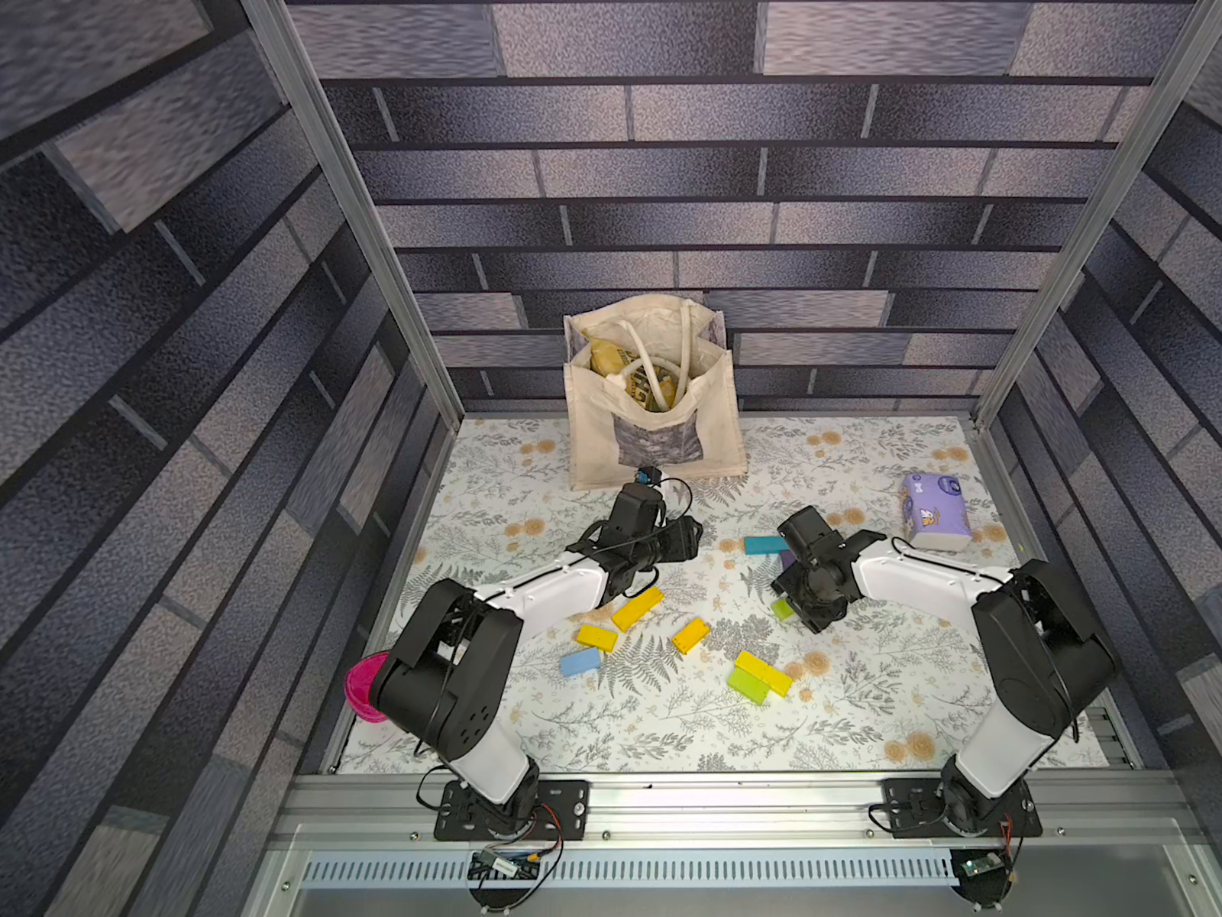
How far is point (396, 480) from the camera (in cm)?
104.7
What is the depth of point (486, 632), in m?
0.472
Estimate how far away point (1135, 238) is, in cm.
84.8
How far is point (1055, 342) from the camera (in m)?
1.034
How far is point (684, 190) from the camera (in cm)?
90.5
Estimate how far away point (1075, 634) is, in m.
0.491
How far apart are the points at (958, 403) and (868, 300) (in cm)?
38.0
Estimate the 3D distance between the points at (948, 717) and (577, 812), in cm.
55.7
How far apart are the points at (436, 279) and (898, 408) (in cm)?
100.1
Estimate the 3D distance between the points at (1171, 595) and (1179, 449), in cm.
20.6
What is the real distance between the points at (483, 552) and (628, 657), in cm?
34.3
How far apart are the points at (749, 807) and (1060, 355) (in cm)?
94.3
